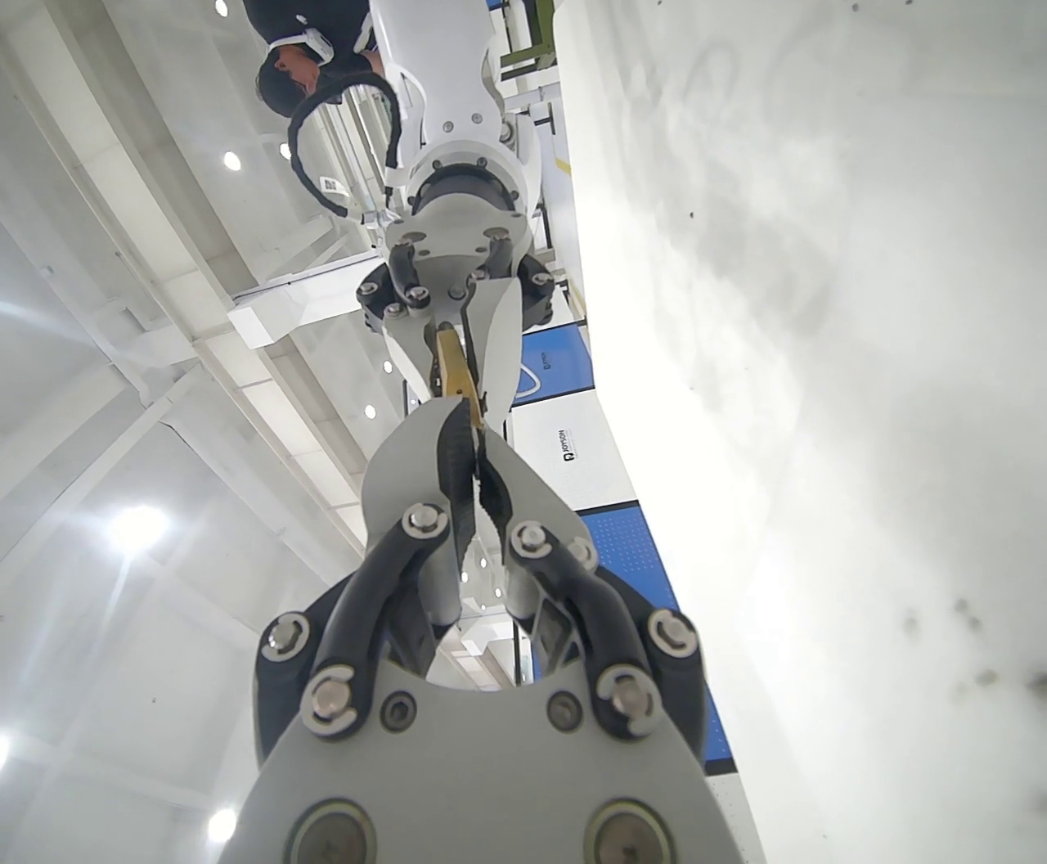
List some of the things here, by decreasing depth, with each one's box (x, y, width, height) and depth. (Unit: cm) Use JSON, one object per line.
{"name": "blue panel", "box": [514, 323, 80, 83], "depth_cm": 425.5}
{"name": "blue panel", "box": [582, 505, 150, 257], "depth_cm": 253.0}

